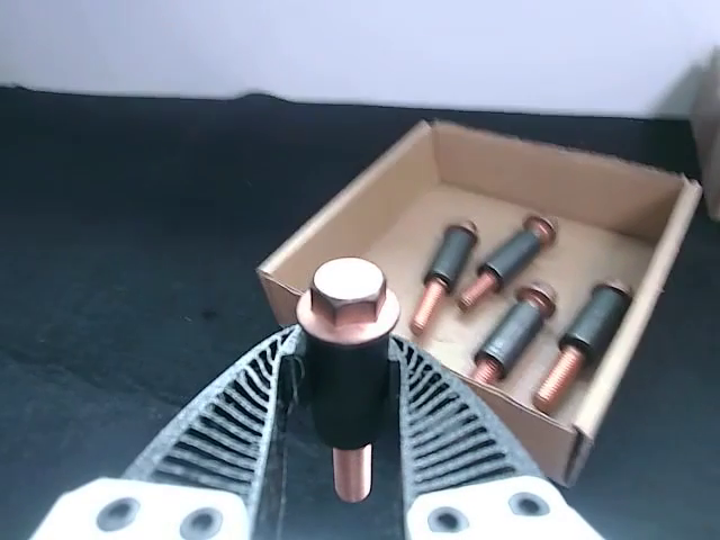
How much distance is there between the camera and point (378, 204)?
29.3 cm

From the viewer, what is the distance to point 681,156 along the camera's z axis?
327 mm

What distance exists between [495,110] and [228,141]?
21.5 centimetres

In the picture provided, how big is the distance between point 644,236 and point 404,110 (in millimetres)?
215

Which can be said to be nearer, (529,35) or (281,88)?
(529,35)

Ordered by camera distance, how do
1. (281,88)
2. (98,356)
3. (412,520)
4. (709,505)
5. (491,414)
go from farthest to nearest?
(281,88), (98,356), (709,505), (491,414), (412,520)

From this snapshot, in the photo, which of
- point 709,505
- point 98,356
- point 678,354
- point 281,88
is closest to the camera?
point 709,505

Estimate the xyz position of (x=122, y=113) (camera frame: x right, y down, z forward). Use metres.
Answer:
(-0.225, -0.145, 0.496)

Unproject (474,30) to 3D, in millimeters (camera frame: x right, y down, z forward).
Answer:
(85, -164, 363)

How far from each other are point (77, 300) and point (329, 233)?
0.161m

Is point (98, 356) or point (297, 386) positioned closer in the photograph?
point (297, 386)

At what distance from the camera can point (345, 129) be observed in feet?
1.334

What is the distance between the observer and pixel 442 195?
1.051 ft

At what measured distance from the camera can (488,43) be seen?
0.365 metres

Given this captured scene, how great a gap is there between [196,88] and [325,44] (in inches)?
5.69

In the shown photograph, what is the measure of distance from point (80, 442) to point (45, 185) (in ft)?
0.848

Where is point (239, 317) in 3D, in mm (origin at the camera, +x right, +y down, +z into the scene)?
(-63, 30, 277)

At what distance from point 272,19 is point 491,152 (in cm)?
22.6

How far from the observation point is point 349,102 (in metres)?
0.436

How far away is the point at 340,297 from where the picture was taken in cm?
9.9

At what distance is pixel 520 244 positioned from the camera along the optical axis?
0.858 feet

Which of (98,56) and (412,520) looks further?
(98,56)

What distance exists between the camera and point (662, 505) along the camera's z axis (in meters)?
0.184
